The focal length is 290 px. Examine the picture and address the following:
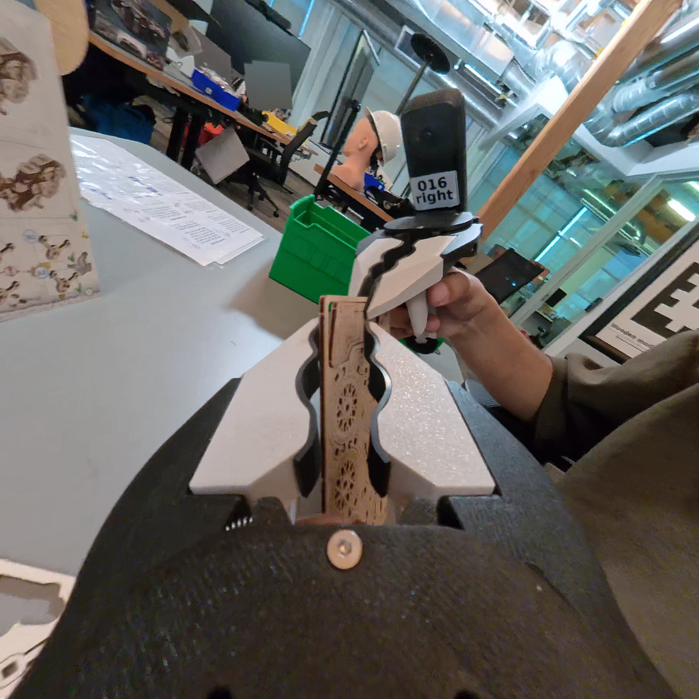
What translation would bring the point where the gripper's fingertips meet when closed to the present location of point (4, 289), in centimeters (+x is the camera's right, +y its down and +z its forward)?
(-20.8, -2.2, 2.4)

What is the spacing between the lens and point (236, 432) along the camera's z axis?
7.6cm

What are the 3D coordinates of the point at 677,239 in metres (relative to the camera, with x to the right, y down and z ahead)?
(2.552, -0.860, 2.283)

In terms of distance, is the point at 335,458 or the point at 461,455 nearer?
the point at 461,455

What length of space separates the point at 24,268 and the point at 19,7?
13.4 centimetres

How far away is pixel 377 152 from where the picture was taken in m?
1.516

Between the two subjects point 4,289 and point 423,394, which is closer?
point 423,394

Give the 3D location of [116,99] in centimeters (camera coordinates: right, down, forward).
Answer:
(-168.2, -180.8, 211.9)

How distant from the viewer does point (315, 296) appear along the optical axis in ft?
1.440

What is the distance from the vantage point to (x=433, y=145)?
0.222 metres

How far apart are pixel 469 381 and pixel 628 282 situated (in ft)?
9.348

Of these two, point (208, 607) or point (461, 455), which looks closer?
point (208, 607)

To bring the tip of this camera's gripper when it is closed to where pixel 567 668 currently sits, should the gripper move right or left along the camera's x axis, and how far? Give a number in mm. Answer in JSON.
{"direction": "right", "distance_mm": 29}

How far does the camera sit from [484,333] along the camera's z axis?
309 mm

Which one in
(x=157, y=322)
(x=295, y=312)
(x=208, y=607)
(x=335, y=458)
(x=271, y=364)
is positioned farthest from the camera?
(x=295, y=312)

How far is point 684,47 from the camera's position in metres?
1.764

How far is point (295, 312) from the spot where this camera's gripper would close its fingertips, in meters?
0.251

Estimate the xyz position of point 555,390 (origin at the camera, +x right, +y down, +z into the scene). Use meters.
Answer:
(0.255, 0.051, 0.363)

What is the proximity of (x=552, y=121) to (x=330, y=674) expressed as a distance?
3.187 metres

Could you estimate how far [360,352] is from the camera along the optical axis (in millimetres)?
155

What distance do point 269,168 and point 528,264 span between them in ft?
8.396

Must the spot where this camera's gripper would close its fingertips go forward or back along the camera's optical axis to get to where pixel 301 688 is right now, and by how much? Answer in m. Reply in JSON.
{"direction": "back", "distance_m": 0.116}

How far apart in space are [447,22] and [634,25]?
2815mm

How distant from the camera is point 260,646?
0.132 ft

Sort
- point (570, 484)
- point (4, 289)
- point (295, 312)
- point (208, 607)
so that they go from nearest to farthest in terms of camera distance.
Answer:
point (208, 607)
point (4, 289)
point (570, 484)
point (295, 312)

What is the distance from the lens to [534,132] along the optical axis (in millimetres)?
4190

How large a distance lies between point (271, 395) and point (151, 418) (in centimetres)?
14.4
